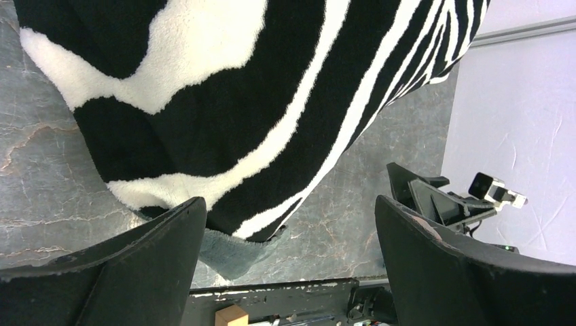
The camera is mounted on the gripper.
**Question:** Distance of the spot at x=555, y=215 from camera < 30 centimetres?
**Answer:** no

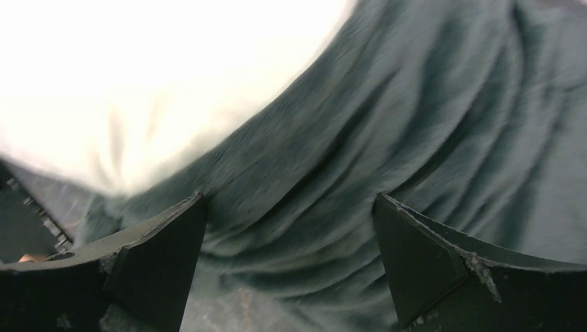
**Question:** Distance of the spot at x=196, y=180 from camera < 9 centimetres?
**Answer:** no

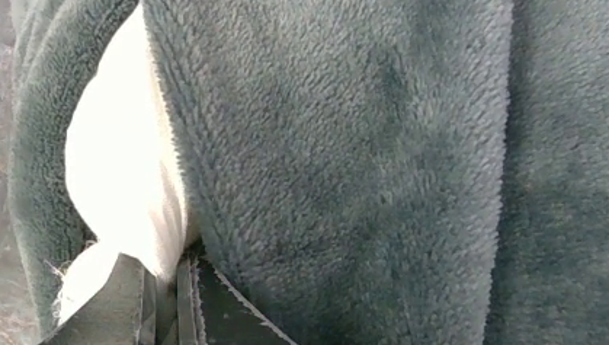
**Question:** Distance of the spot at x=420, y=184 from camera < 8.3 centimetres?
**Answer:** no

